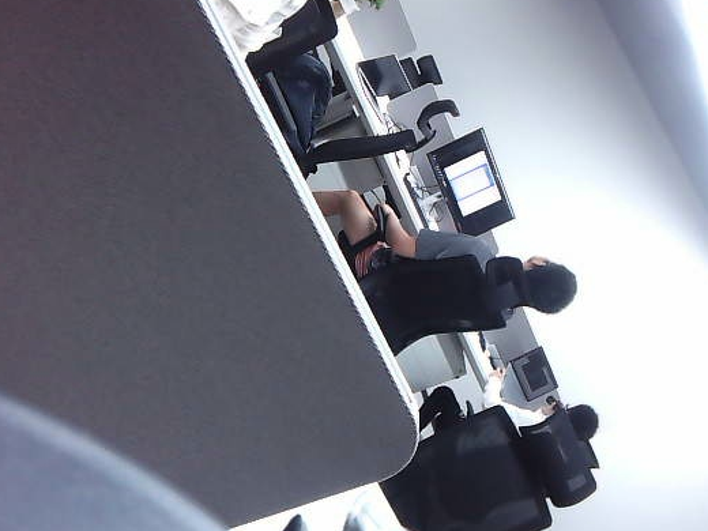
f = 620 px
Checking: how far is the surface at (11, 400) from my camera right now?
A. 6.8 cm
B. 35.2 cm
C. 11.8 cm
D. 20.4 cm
B. 35.2 cm
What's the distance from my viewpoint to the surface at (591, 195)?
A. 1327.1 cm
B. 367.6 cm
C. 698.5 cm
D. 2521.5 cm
B. 367.6 cm
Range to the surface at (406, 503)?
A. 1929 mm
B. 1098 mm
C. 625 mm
A. 1929 mm
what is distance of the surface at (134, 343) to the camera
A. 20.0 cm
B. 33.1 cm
B. 33.1 cm
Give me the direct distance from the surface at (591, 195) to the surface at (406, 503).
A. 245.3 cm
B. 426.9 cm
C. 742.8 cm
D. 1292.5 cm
A. 245.3 cm
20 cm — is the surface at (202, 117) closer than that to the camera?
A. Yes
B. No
B. No
